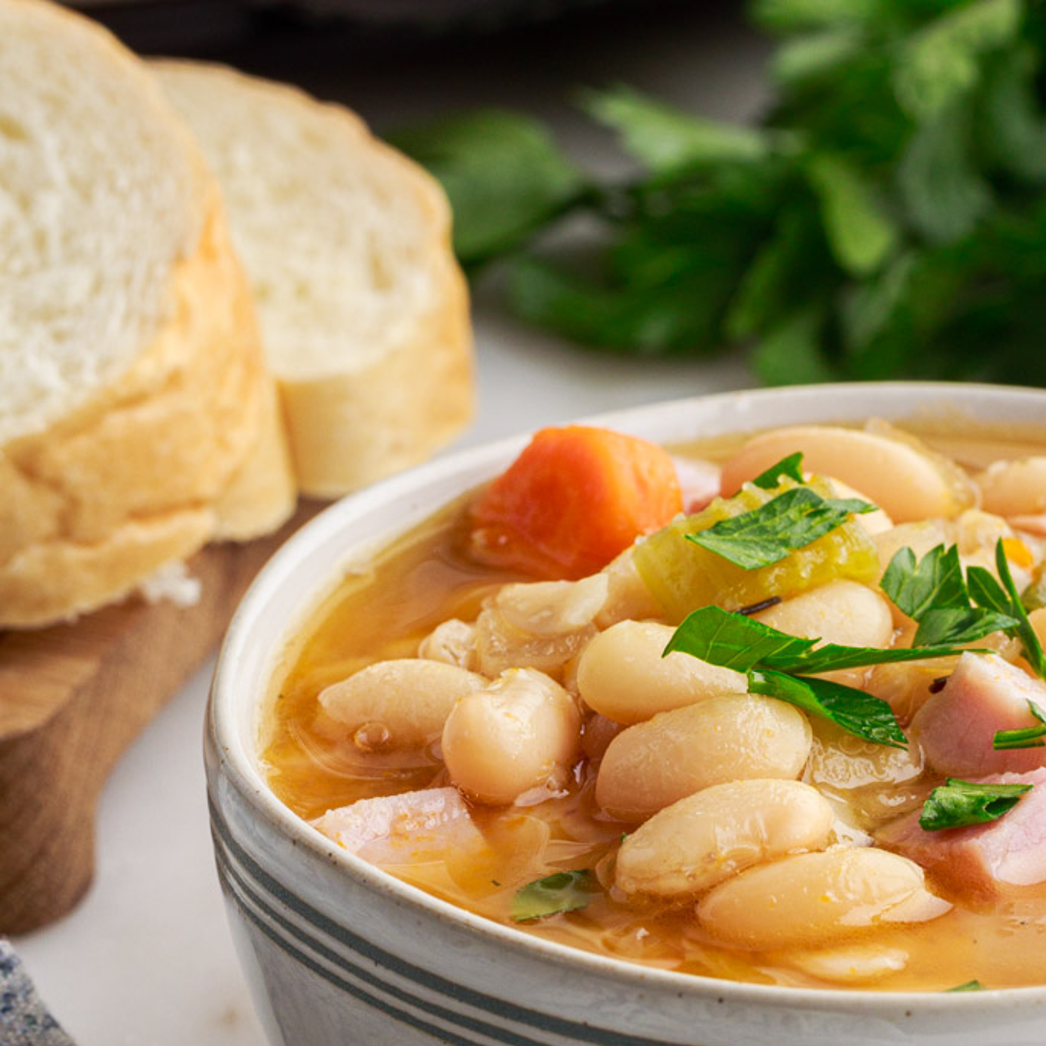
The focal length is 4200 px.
> Roughly how long would you say the white bean located at [817, 900] is? Use centimeters.
2.1 centimetres
> What's the depth of the bread loaf slice located at [336, 274] in this frame? Use centimeters.
52.8 centimetres
> Please tell me the depth of the parsley leaf garnish located at [793, 669] as seen from the camera. Use centimeters.
37.9 centimetres
